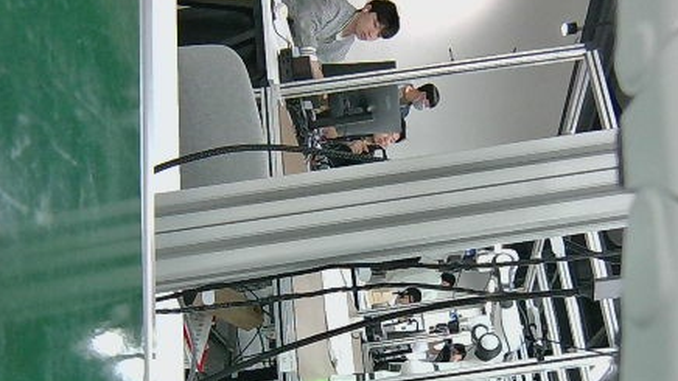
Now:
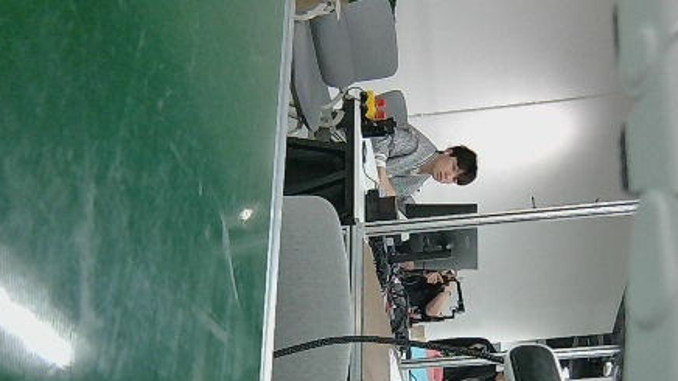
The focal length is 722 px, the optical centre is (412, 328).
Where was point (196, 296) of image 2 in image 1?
[56, 15]
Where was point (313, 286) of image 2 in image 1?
[226, 140]
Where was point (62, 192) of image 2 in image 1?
out of view
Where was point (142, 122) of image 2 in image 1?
out of view
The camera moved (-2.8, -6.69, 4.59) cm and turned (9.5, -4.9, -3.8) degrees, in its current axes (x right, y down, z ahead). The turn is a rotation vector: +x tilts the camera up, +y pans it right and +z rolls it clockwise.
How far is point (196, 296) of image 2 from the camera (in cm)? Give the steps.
Same point in image 1: (56, 15)
Lens distortion: small
Without the rotation = (56, 15) rotated by (-9.5, 4.9, 3.8) degrees = (163, 138)
Shift in y = 138 − 296 = -158 px
Pixels from centre = 138 − 328 = -190 px
Depth = (focal length × move down − pixels from centre × move ahead) / shift = (722 × (-6.69) − (-190) × 4.59) / (-158) = (-4830.18 − (-872.1)) / (-158) = -3958.08 / (-158) = 25.1 cm
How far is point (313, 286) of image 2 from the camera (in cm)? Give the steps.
Same point in image 1: (226, 140)
Lens distortion: small
Without the rotation = (226, 140) rotated by (-9.5, 4.9, 3.8) degrees = (303, 256)
Shift in y = 256 − 286 = -30 px
Pixels from centre = 256 − 328 = -72 px
Depth = (focal length × move down − pixels from centre × move ahead) / shift = (722 × (-6.69) − (-72) × 4.59) / (-30) = (-4830.18 − (-330.48)) / (-30) = -4499.7 / (-30) = 150.0 cm
